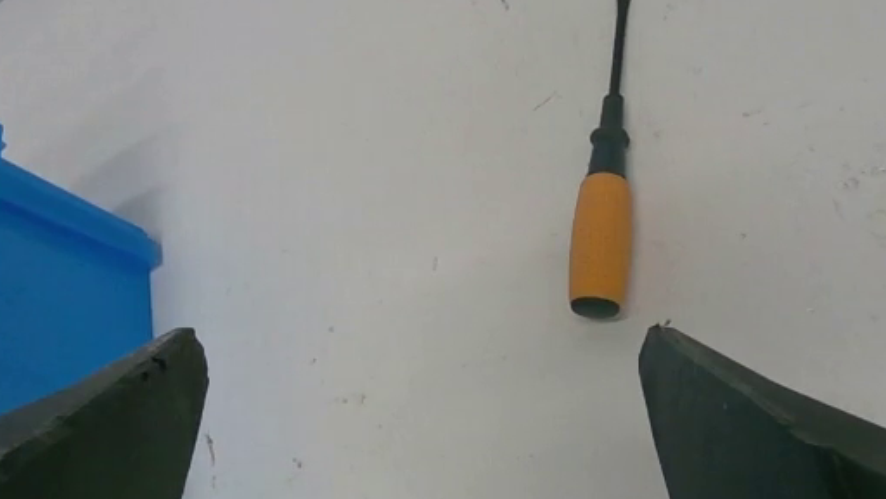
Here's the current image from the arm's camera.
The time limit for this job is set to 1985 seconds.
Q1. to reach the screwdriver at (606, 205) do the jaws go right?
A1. yes

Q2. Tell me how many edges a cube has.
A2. A cube has 12 edges.

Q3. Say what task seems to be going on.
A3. The gripper seems to be getting ready to pick up the hand tool lying on the surface.

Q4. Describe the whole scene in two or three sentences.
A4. A tool with an orange and black handle and a thin dark shaft lies on a scuffed white surface. Part of a blue plastic object shows at the left edge. Two dark gripper fingers reach in from the bottom corners.

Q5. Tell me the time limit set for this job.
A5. The time limit for this job is 1985 seconds.

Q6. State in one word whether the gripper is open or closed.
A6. Open

